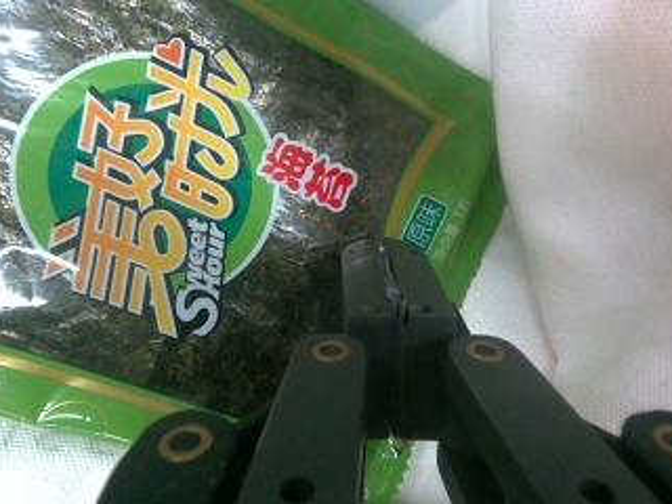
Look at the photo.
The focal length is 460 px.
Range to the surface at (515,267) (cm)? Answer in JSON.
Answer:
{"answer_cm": 12.1}
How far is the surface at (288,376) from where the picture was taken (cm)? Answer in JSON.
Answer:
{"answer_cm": 6.5}
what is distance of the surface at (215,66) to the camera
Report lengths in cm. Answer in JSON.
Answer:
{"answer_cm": 10.5}
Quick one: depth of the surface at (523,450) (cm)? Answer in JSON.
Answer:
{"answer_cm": 5.0}
